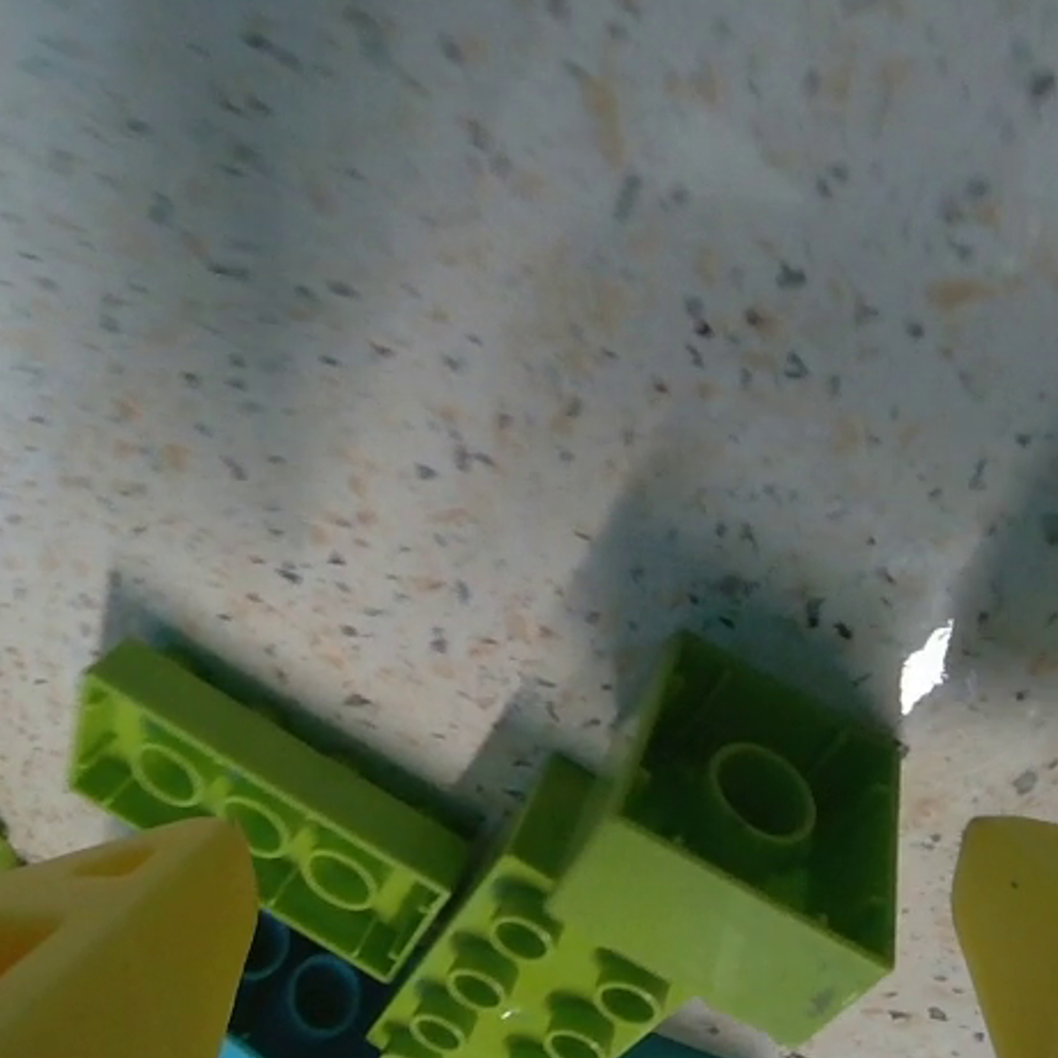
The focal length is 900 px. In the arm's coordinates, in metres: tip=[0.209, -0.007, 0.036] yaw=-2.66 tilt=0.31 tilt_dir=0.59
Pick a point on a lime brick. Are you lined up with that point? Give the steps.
Lime brick: pixel (757, 852)
Spot straight below the gripper: (601, 861)
Error right in the picture ≈ 0.016 m
Error up in the picture ≈ 0.000 m
Picture right, in the arm's axes = (cos(yaw), sin(yaw)) = (cos(-2.66), sin(-2.66)) = (-0.886, -0.463)
Picture up, in the arm's axes = (-sin(yaw), cos(yaw)) = (0.463, -0.886)
Move = error right · picture right + error up · picture up = 0.016 · (-0.886, -0.463) + 0.000 · (0.463, -0.886) = (-0.014, -0.007) m
New position = tip + move = (0.209, -0.007) + (-0.014, -0.007) = (0.195, -0.014) m
Length of the move = √((-0.014)² + (-0.007)²) = 0.016 m
Lined up (within 0.02 m)? 0.016 < 0.02, so yes
